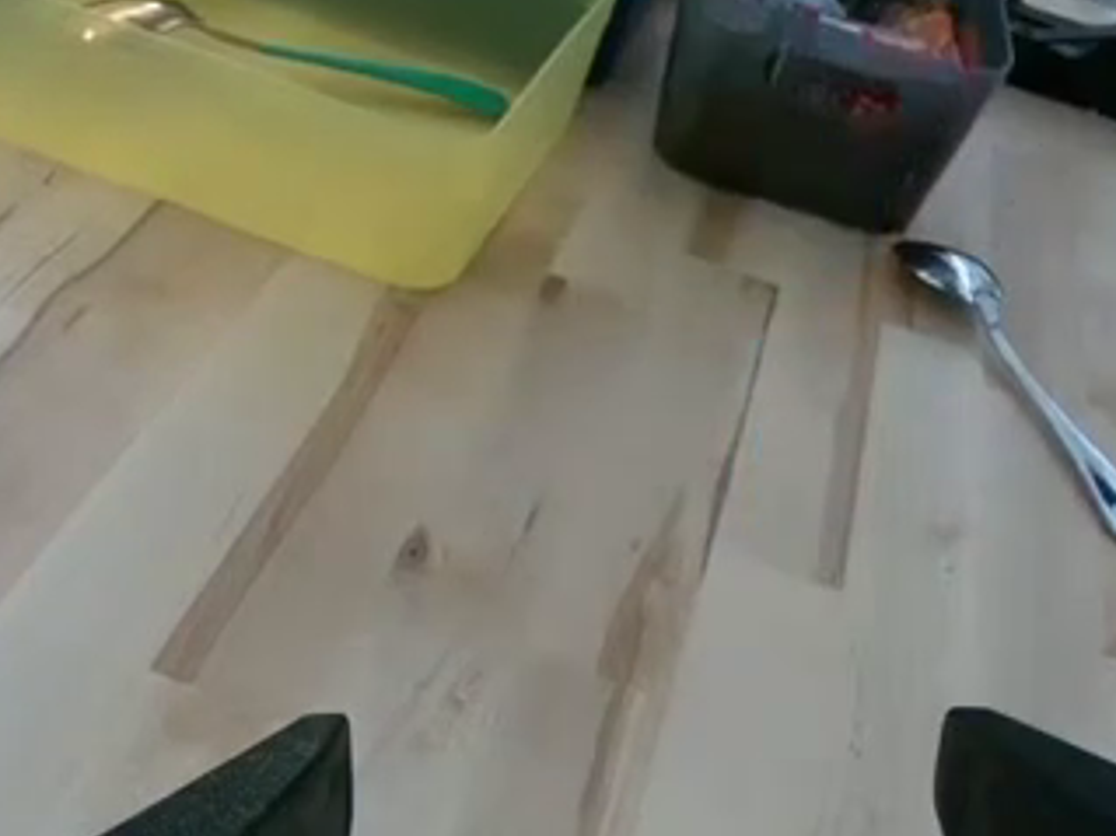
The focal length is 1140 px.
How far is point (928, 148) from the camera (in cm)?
47.1
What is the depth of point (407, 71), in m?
0.502
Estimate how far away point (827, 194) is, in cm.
49.3
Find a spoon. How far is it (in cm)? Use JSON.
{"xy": [953, 274], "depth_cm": 47.3}
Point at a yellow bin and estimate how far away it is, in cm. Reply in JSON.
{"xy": [334, 162], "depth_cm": 38.0}
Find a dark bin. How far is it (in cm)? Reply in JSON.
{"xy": [813, 117], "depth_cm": 47.0}
